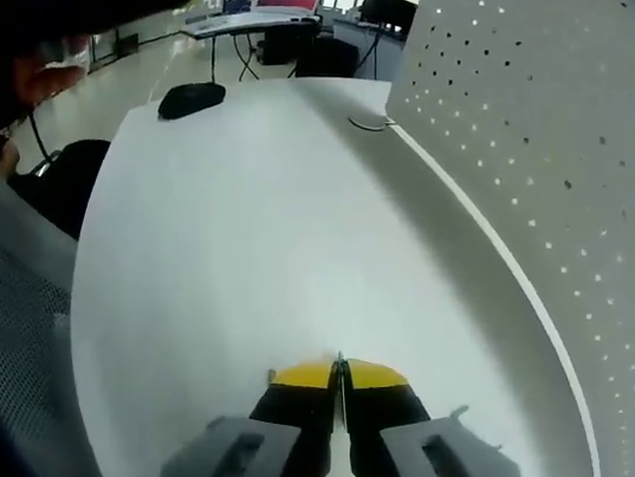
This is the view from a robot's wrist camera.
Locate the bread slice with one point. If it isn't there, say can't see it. can't see it
